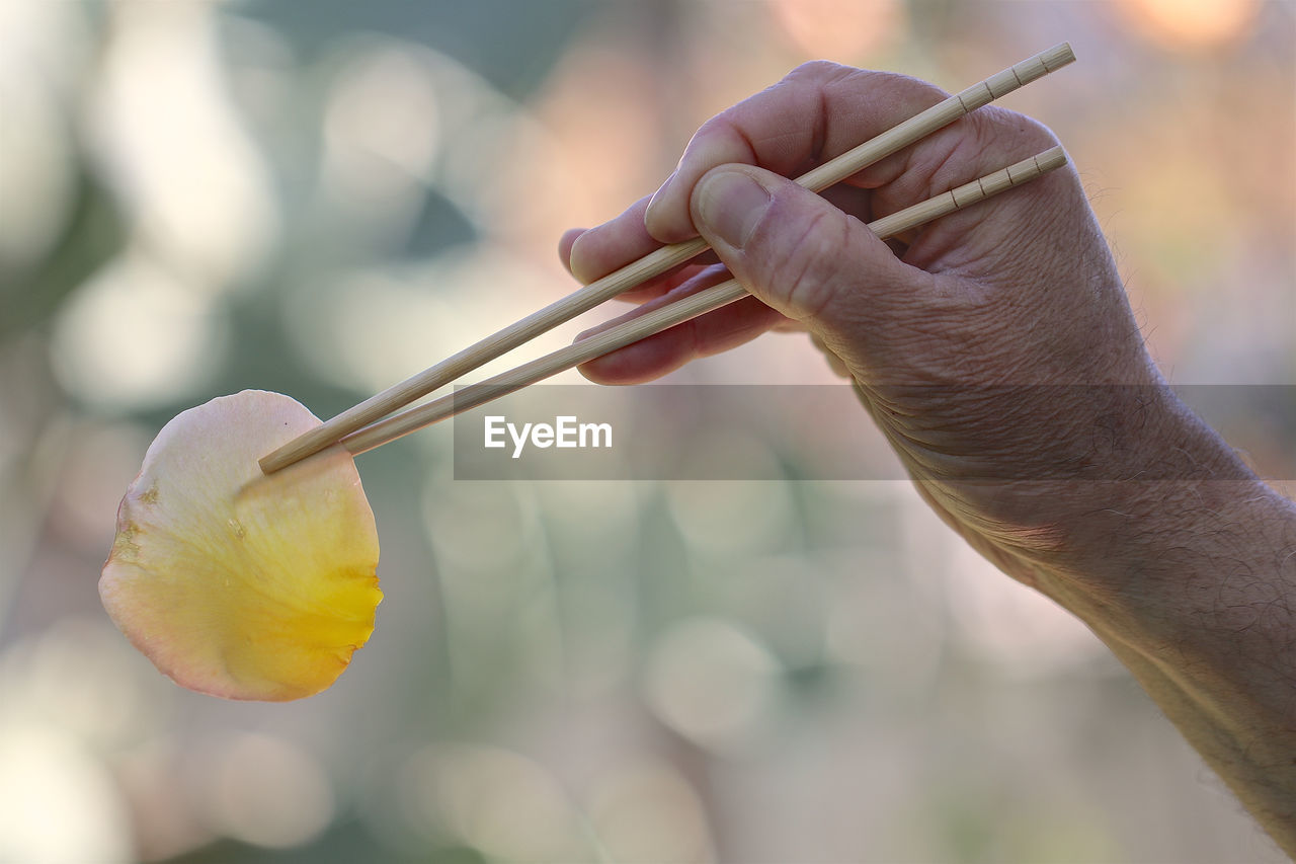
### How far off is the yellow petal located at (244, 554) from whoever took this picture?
241mm

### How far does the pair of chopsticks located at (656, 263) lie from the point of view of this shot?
260mm

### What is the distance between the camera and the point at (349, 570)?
244mm

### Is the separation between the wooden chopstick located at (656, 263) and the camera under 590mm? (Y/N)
Y

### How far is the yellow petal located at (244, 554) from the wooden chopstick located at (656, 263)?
121mm

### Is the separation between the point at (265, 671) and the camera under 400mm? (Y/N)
Y

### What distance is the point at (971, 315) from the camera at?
239mm

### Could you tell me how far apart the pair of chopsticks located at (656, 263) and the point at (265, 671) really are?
136mm

